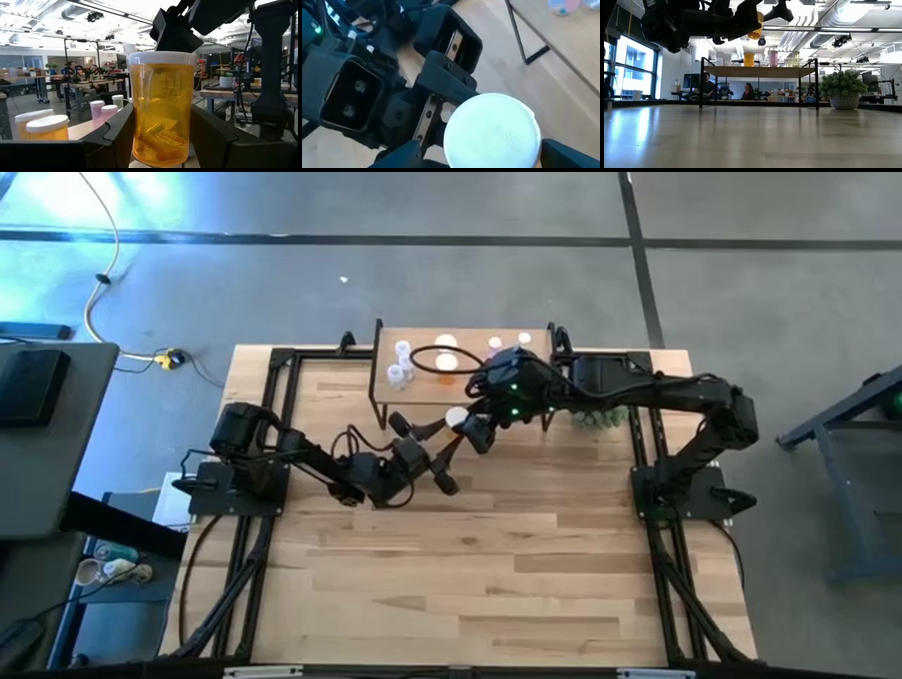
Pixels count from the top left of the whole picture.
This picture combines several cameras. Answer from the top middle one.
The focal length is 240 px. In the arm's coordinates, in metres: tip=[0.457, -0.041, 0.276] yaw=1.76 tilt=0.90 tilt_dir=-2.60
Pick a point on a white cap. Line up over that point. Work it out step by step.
White cap: at (491, 141)
Going straight down, the gripper lands at: (484, 149)
Gap right in the image: about 0.004 m
Gap up in the image: about 0.003 m
Image right, in the arm's axes = (cos(yaw), sin(yaw)) = (cos(1.76), sin(1.76)) = (-0.188, 0.982)
Image up, in the arm's axes = (-sin(yaw), cos(yaw)) = (-0.982, -0.188)
Move = gap right * image right + gap up * image up = 0.004 * (-0.188, 0.982) + 0.003 * (-0.982, -0.188) = (-0.004, 0.003) m
Target = tip + move = (0.457, -0.041) + (-0.004, 0.003) = (0.453, -0.038) m
Length of the move = sqrt((-0.004)^2 + 0.003^2) = 0.005 m
Lined up already (within 0.02 m)? 0.005 < 0.02, so yes
